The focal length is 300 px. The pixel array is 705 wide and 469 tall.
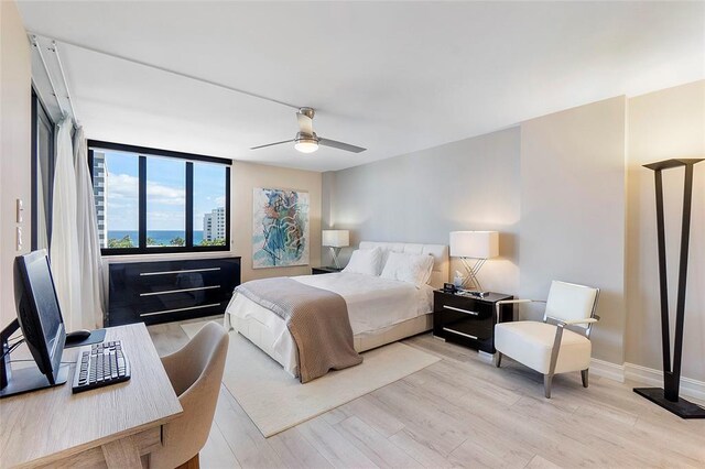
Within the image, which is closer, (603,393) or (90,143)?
(603,393)

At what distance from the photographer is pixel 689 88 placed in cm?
258

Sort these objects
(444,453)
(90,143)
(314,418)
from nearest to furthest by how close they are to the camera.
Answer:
(444,453) → (314,418) → (90,143)

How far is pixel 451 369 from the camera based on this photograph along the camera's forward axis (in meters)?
3.04

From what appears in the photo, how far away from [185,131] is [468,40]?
3.34 m

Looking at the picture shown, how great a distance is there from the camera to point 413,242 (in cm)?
483

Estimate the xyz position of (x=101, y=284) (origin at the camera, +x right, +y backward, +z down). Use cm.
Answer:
(-341, -414, 68)

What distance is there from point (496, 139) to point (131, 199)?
5.21m

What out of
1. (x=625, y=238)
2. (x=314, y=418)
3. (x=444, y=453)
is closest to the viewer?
(x=444, y=453)

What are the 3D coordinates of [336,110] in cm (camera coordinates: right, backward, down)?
(-16, -310, -126)

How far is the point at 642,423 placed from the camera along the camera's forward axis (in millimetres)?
2186

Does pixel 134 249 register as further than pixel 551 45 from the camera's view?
Yes

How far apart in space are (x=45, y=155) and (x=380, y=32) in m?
3.61

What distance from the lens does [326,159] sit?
205 inches

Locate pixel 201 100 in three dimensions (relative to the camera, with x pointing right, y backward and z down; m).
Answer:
(-1.42, -2.85, -1.25)

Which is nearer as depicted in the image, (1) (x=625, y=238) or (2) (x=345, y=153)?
(1) (x=625, y=238)

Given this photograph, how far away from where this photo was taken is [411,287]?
3.92 metres

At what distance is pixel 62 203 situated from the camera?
9.78ft

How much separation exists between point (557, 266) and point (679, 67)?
1863mm

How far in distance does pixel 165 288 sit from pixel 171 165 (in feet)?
6.47

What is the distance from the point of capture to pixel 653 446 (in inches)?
77.0

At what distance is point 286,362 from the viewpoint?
2.82m

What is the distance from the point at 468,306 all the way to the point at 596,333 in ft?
3.84
